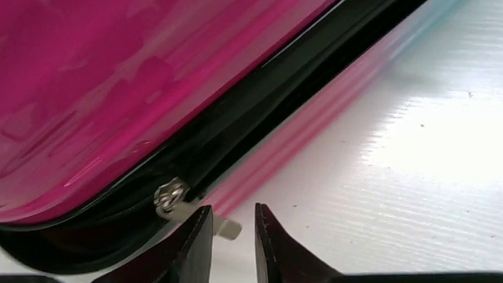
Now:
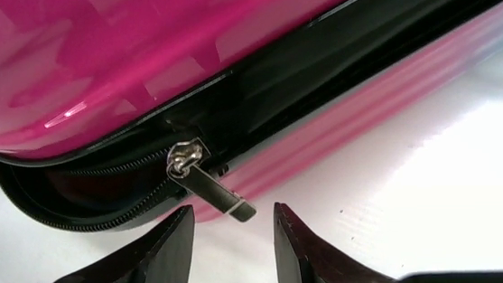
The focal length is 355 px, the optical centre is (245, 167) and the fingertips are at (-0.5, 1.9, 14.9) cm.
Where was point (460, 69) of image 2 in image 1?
[379, 71]
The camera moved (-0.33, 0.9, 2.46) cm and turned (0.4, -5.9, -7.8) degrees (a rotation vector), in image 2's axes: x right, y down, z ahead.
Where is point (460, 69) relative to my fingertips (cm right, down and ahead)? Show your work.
Same point in image 1: (379, 71)
Lens distortion: small, but there's too little parallax to triangulate reliably
Depth by eye ≈ 21.6 cm
Right of the camera ≈ 13.3 cm
Down from the camera ≈ -6.1 cm
Offset = (right, down, depth) − fingertips = (13.3, -6.1, 21.6) − (-0.5, 1.9, 14.9) = (13.8, -8.0, 6.7) cm
Would closing now pinch that exact spot? no
